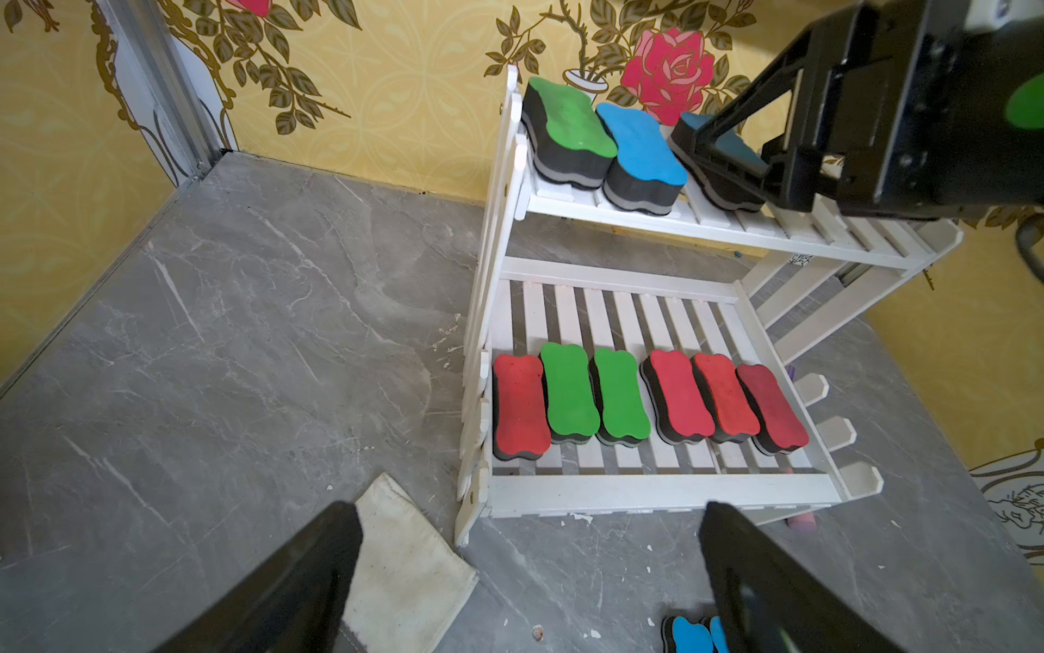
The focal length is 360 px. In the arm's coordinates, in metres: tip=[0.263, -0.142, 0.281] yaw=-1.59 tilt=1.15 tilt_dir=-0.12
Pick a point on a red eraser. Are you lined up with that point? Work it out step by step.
Red eraser: pixel (520, 411)
Where the gripper would land if it went straight down: (451, 591)
Offset right in the image ~ 0.025 m
Offset up in the image ~ 0.088 m
Image right, in the arm's axes = (cos(yaw), sin(yaw)) = (cos(-1.59), sin(-1.59)) = (-0.019, -1.000)
Image up, in the arm's axes = (-sin(yaw), cos(yaw)) = (1.000, -0.019)
Move = offset right * image right + offset up * image up = 0.025 * (-0.019, -1.000) + 0.088 * (1.000, -0.019) = (0.088, -0.027) m
Target = tip + move = (0.263, -0.142) + (0.088, -0.027) = (0.351, -0.169) m
Distance to move = sqrt(0.088**2 + (-0.027)**2) = 0.092 m
Lined up (within 0.02 m)? 0.092 >= 0.02, so no
